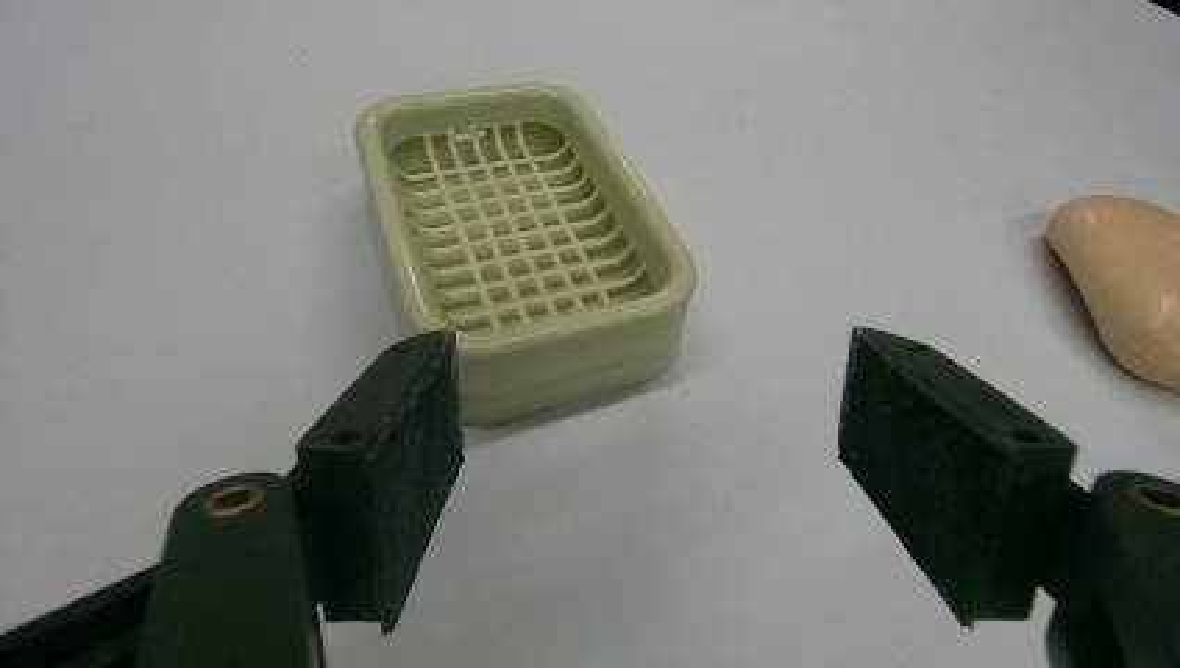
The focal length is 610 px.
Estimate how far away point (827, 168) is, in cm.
27.4
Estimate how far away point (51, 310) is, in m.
0.186
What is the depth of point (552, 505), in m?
0.163
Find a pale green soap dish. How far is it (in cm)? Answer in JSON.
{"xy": [538, 257], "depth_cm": 19.9}
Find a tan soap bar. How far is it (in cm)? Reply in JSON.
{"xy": [1111, 232], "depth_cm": 22.9}
